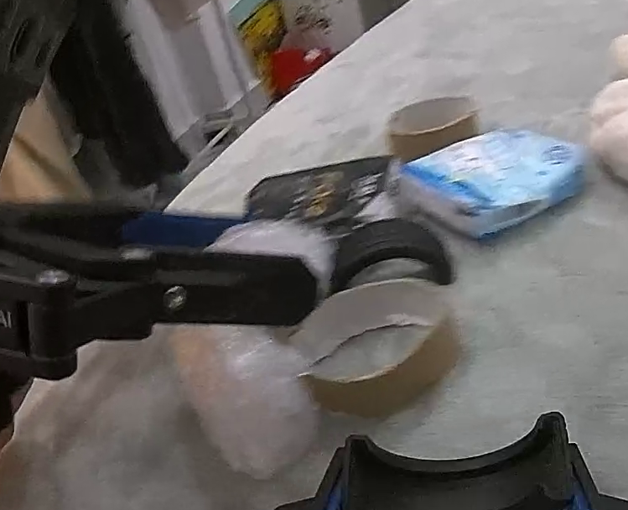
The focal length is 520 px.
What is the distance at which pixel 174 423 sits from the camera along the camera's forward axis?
17.7 centimetres

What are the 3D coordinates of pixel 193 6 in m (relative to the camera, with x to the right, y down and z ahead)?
(-0.349, -0.642, 1.217)

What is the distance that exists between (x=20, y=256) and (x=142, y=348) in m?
0.125

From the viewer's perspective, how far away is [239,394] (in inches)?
5.60

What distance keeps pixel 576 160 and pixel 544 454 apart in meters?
0.155

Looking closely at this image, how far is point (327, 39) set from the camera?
5.669 feet

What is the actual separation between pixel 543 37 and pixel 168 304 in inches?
16.48

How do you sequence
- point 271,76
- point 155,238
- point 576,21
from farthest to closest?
point 271,76
point 576,21
point 155,238

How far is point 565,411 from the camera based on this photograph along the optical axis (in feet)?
0.434

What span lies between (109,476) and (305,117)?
0.928 feet

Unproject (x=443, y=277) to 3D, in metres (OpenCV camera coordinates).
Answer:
(0.048, 0.008, 0.189)

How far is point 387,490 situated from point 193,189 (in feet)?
0.883

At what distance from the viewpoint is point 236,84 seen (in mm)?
1554

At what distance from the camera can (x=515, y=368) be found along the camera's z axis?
15.1 centimetres

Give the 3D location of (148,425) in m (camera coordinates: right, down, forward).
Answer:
(-0.065, 0.060, 0.180)

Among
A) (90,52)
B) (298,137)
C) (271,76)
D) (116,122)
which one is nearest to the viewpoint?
(298,137)

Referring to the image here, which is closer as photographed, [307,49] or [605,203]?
[605,203]

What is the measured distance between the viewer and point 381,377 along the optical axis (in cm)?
14.2

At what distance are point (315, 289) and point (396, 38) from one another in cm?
43.7

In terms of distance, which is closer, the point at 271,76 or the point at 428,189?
the point at 428,189

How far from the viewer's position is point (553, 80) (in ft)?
1.046

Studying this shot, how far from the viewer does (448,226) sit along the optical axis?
0.216 m

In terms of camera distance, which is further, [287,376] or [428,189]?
[428,189]
